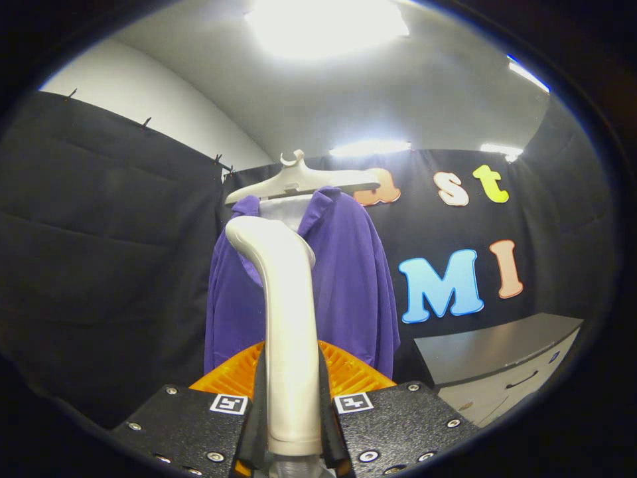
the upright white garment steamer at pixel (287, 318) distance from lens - 0.112 m
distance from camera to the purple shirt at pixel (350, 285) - 0.355 m
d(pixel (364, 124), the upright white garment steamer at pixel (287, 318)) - 3.141 m
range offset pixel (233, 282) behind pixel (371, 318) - 0.061 m
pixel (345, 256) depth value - 0.374 m
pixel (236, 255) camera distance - 0.402 m
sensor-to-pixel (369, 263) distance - 0.365 m
